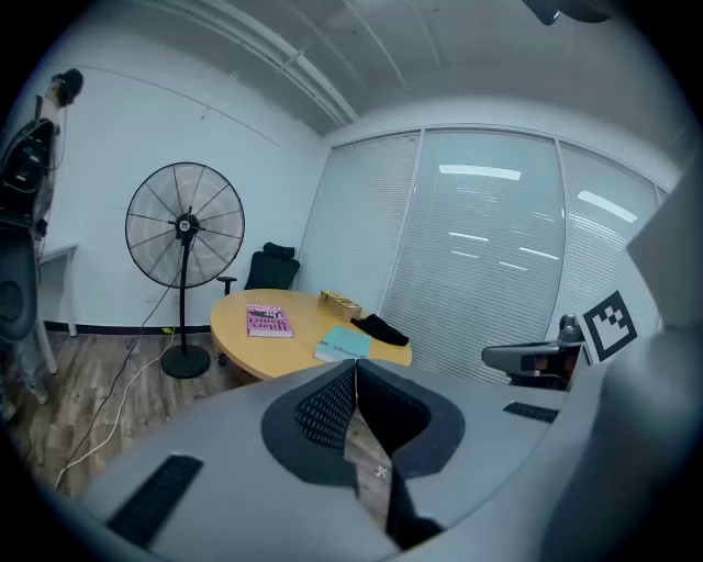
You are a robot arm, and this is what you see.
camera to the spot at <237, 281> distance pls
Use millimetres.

1475 millimetres

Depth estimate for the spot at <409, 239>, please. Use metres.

1.121 metres

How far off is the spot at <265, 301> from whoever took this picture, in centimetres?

82.5 centimetres

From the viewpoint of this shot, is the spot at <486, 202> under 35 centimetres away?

no

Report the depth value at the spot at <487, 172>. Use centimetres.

83.0 centimetres

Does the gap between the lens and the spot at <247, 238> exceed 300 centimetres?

no

